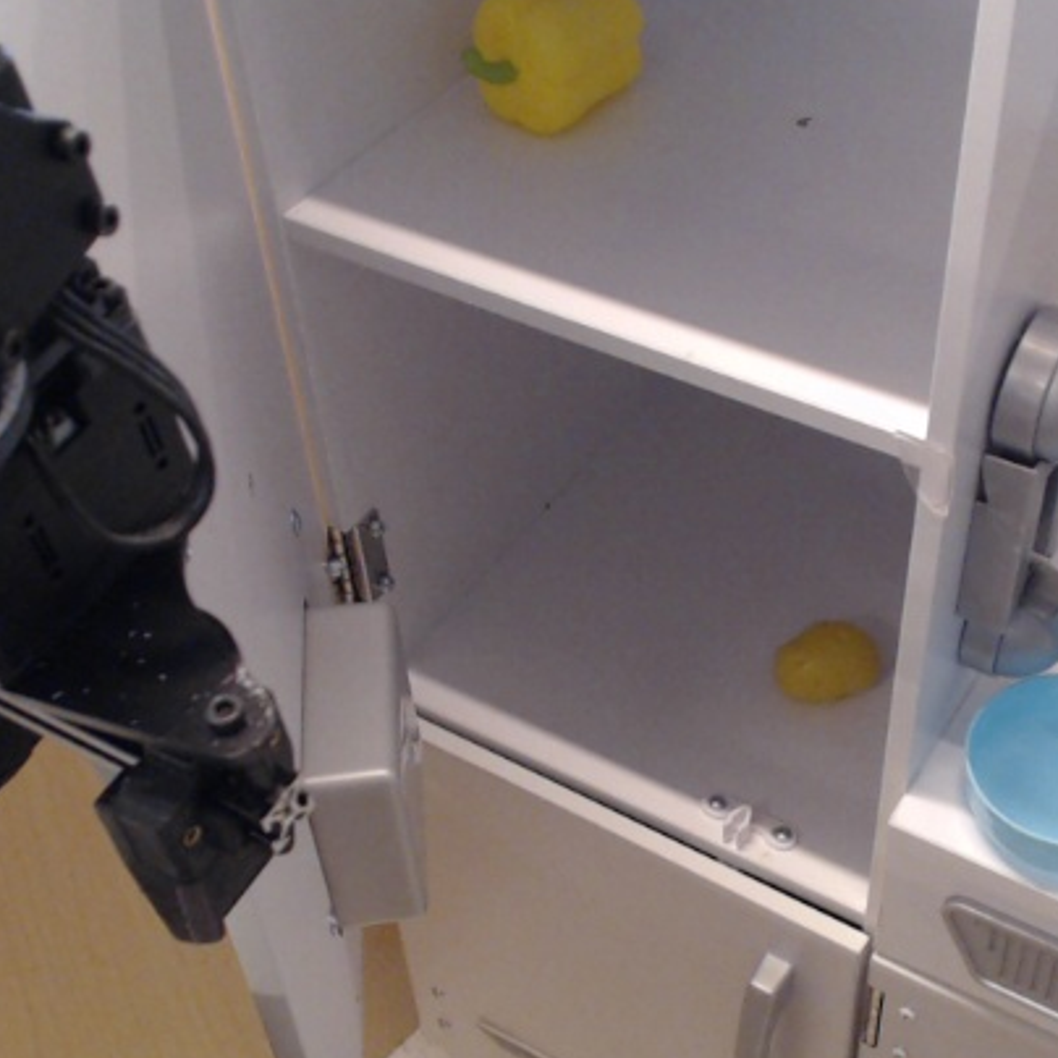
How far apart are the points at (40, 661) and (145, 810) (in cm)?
2.7
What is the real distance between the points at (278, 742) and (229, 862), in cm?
3.3
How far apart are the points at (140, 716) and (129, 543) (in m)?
0.029
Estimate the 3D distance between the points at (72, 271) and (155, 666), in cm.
5.9
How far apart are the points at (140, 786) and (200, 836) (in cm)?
1.3
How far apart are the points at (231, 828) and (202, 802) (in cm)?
0.7
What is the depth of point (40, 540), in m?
0.223
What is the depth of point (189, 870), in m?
0.245
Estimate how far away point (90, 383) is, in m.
0.219
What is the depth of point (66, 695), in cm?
23.0
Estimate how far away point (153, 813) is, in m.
0.235
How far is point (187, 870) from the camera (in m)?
0.245
